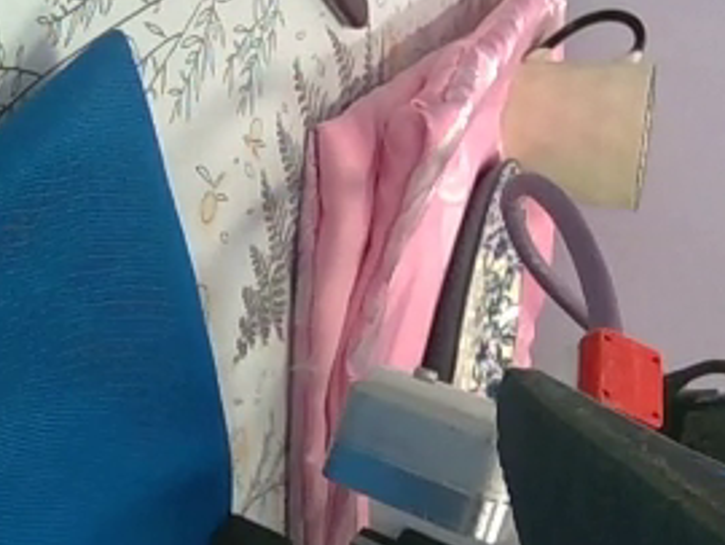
Input: Say which is nearer to the lens: the point at (304, 108) or the point at (81, 283).
Output: point at (81, 283)
Input: How much farther than the point at (106, 417) is the point at (626, 296) from the camera, in millimeters? Just the number.
Output: 628
Input: depth of the point at (143, 543)
(Unit: millimeters) Just the number.
Output: 242
